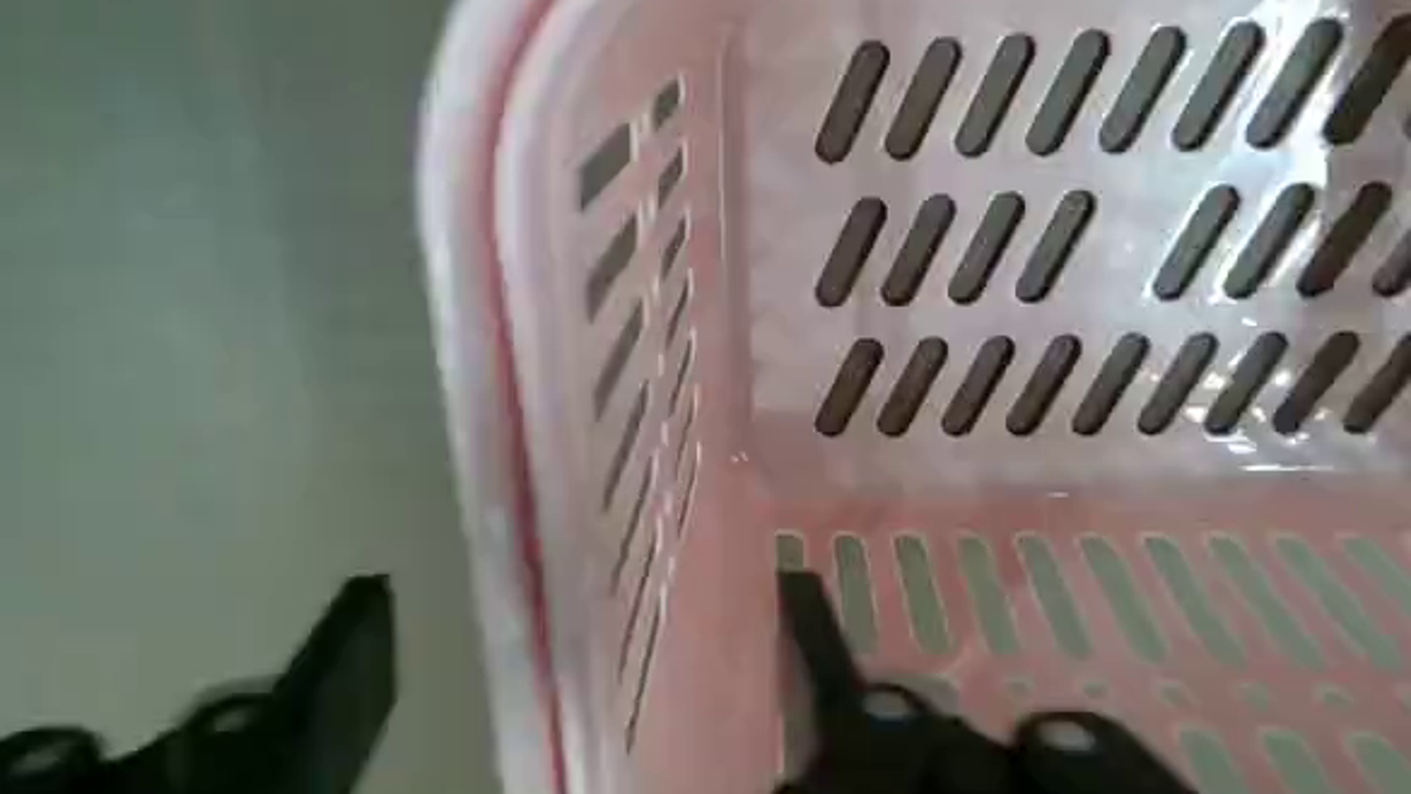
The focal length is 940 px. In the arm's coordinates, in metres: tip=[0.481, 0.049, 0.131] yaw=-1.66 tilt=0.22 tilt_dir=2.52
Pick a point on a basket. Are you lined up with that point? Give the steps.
Basket: pixel (915, 158)
Going straight down, the gripper lands at: (590, 599)
Gap right in the image ≈ 0.069 m
Gap up in the image ≈ 0.052 m
Image right, in the arm's axes = (cos(yaw), sin(yaw)) = (cos(-1.66), sin(-1.66)) = (-0.089, -0.996)
Image up, in the arm's axes = (-sin(yaw), cos(yaw)) = (0.996, -0.089)
Move = gap right · image right + gap up · image up = 0.069 · (-0.089, -0.996) + 0.052 · (0.996, -0.089) = (0.046, -0.073) m
Target = tip + move = (0.481, 0.049) + (0.046, -0.073) = (0.527, -0.024) m
Distance to move = √(0.046² + (-0.073)²) = 0.086 m
Lined up (within 0.02 m)? 0.086 ≥ 0.02, so no
